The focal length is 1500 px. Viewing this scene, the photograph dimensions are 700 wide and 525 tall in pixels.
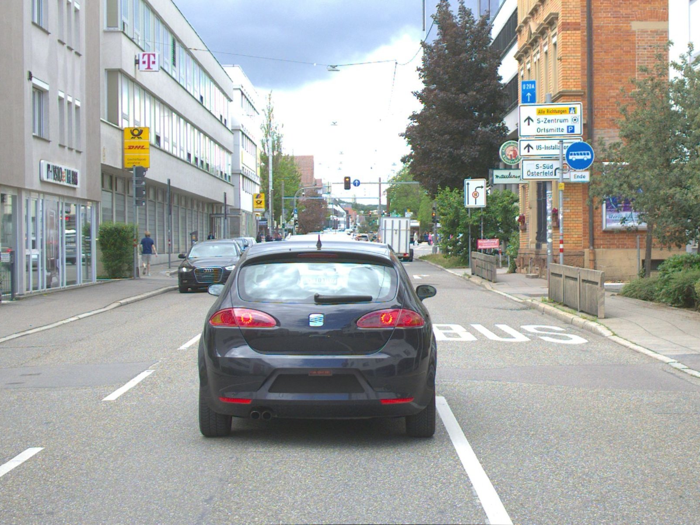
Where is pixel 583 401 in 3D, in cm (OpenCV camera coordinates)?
(215, 127, 1376)

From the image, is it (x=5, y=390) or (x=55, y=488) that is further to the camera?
(x=5, y=390)

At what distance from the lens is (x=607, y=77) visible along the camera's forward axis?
41.2 metres

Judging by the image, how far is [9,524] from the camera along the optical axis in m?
7.88

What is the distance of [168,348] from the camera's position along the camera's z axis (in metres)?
20.0

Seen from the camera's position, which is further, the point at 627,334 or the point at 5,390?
the point at 627,334

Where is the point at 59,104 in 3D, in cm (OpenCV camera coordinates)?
(-749, -405, 3873)

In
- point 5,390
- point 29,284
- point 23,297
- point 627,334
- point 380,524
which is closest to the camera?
point 380,524

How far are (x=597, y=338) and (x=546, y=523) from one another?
14527 mm

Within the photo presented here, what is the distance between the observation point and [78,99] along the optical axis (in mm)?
40856

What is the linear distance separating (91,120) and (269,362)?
34.2 m

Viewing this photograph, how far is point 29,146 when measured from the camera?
114 ft

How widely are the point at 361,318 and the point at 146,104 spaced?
55.4m

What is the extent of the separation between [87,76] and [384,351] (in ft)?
110

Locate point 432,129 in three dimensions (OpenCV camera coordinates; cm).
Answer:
(402, -639, 7243)

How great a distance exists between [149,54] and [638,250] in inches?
1156

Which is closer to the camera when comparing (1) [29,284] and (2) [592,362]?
(2) [592,362]

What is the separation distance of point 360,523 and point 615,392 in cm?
717

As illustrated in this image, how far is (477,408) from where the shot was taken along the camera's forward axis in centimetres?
1307

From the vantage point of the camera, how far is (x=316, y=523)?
7892 mm

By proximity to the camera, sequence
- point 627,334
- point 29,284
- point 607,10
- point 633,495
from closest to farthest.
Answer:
point 633,495 → point 627,334 → point 29,284 → point 607,10

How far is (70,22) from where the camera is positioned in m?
40.5

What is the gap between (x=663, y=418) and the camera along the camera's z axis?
1269 centimetres
